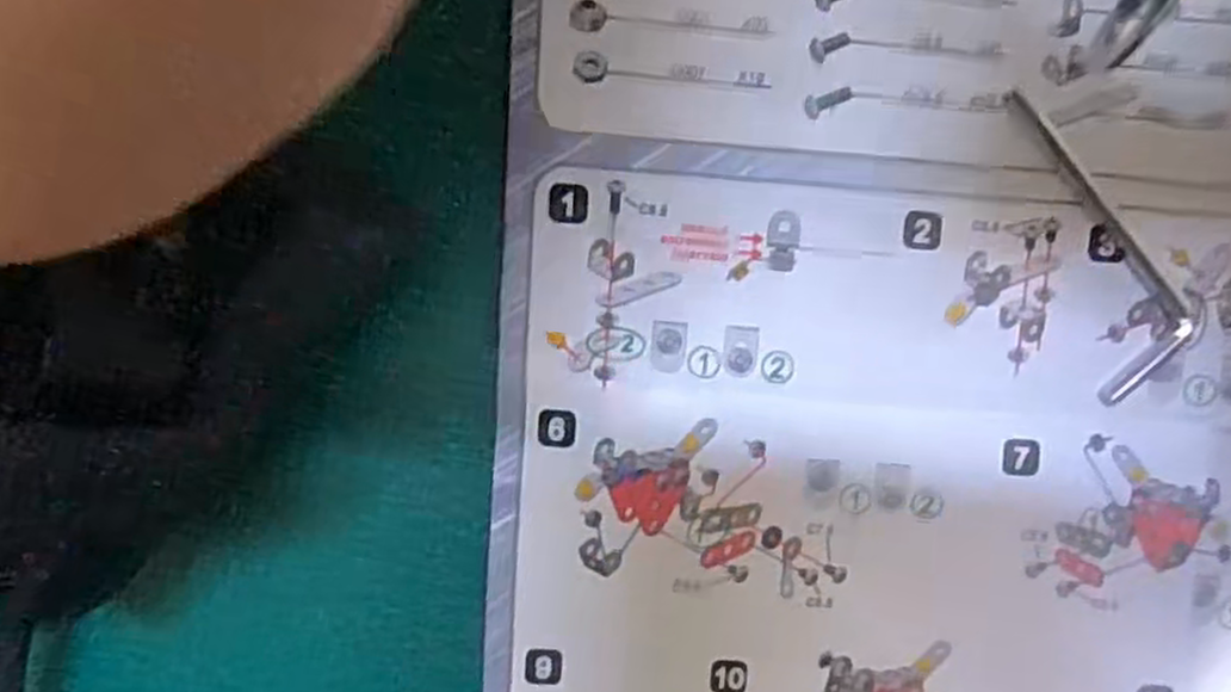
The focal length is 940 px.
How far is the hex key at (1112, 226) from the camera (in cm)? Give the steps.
Endpoints: (1016, 87), (1115, 406)
Actual span ≈ 5.3 cm
Apparent span = √((1115 - 1016)² + (406 - 87)²) = 334 px
Depth = focal length · actual span / apparent span = 940 · 5.3 / 334 = 14.9 cm
